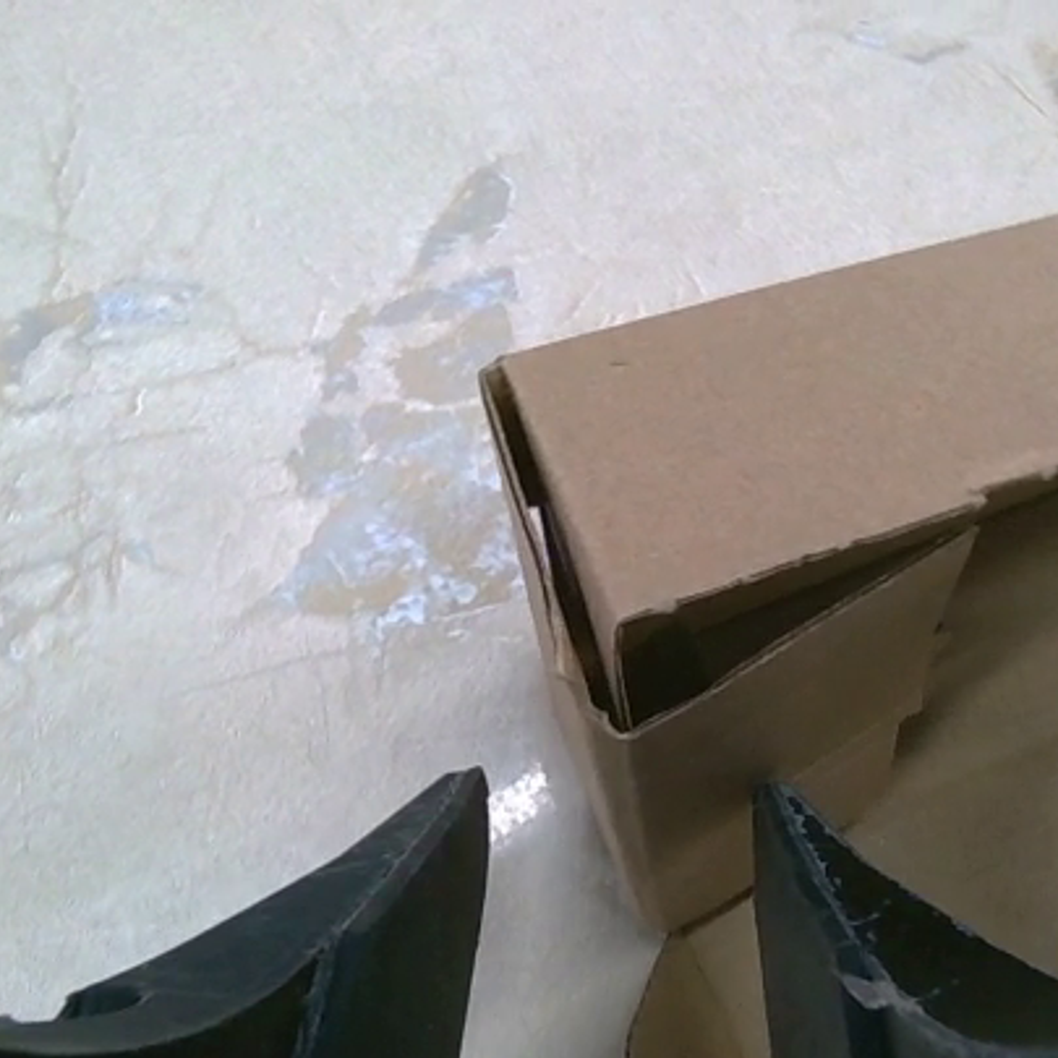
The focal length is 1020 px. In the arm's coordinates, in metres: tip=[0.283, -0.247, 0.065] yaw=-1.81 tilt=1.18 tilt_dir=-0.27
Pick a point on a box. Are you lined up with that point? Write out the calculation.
Box: pixel (753, 481)
Where the gripper would land if lowered straight down: (618, 803)
Error right in the picture ≈ 0.013 m
Error up in the picture ≈ 0.028 m
Picture right, in the arm's axes = (cos(yaw), sin(yaw)) = (cos(-1.81), sin(-1.81)) = (-0.237, -0.972)
Picture up, in the arm's axes = (-sin(yaw), cos(yaw)) = (0.972, -0.237)
Move = error right * picture right + error up * picture up = 0.013 * (-0.237, -0.972) + 0.028 * (0.972, -0.237) = (0.024, -0.019) m
New position = tip + move = (0.283, -0.247) + (0.024, -0.019) = (0.307, -0.266) m
Length of the move = sqrt(0.024^2 + (-0.019)^2) = 0.031 m
Lined up (within 0.02 m)? 0.031 >= 0.02, so no
